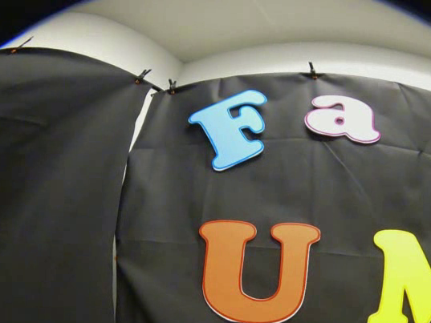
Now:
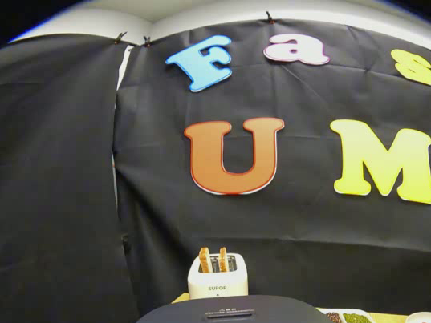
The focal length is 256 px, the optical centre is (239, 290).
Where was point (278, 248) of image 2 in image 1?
out of view
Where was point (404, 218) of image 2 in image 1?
out of view
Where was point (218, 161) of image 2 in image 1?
[236, 278]
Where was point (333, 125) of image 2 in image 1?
[377, 237]
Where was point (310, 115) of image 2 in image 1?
[351, 220]
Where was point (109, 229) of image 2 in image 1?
out of view
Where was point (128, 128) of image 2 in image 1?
[135, 210]
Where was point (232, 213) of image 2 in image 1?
out of view
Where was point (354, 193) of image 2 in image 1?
out of view
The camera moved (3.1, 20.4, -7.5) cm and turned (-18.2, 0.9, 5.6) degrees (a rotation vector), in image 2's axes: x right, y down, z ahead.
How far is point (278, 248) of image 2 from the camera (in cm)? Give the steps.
Same point in image 1: out of view, so can't triangulate
Estimated depth ≈ 71.7 cm
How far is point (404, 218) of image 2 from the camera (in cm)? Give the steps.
Same point in image 1: out of view, so can't triangulate
Estimated depth ≈ 58.3 cm
